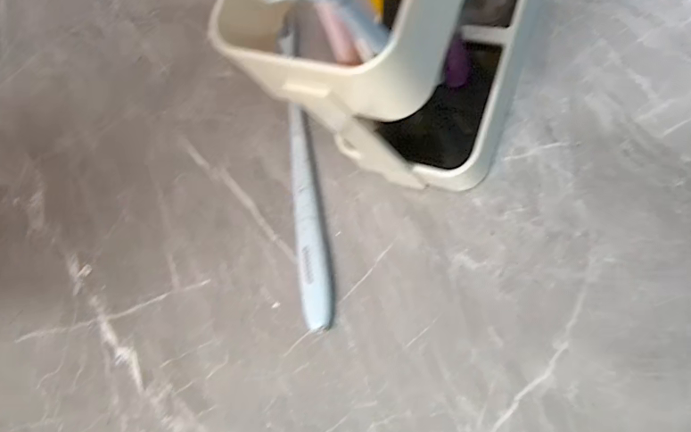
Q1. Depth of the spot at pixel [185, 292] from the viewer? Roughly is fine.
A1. 36cm

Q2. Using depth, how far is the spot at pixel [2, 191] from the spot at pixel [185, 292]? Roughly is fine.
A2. 18cm

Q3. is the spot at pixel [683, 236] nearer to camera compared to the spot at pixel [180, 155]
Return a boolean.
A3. True

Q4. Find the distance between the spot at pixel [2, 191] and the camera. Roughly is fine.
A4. 45cm

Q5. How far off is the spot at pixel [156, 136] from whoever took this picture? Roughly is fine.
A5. 40cm

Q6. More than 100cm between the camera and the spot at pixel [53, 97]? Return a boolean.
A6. False

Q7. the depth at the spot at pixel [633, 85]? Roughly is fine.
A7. 26cm

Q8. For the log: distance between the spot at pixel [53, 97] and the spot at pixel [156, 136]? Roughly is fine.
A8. 10cm

